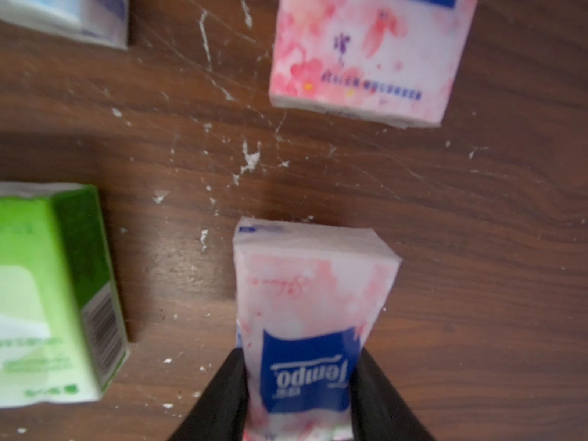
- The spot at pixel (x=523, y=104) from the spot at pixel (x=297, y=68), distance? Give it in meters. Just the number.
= 0.101
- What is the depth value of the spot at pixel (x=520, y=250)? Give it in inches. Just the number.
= 5.1
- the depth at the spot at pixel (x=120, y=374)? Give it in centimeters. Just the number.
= 11.6
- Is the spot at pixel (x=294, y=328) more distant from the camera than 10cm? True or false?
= false
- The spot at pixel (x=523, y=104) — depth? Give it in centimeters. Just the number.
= 10.7
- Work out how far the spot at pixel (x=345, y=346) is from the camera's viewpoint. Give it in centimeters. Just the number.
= 8.1
